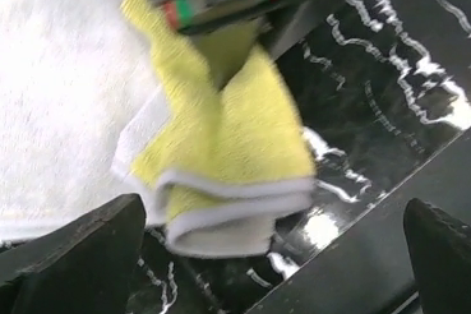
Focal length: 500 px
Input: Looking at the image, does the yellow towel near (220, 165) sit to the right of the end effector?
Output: no
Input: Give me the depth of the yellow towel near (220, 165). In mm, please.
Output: Somewhere near 186 mm.
